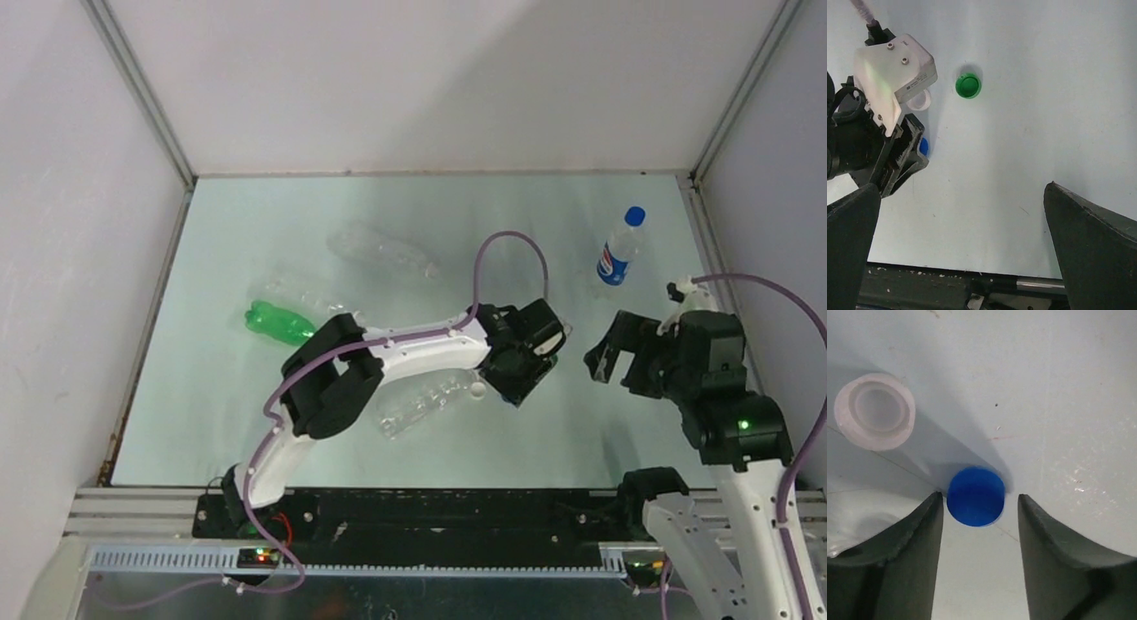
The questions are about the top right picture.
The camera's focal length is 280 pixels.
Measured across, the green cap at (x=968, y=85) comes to 3.1 centimeters.
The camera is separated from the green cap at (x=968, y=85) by 33.9 centimeters.
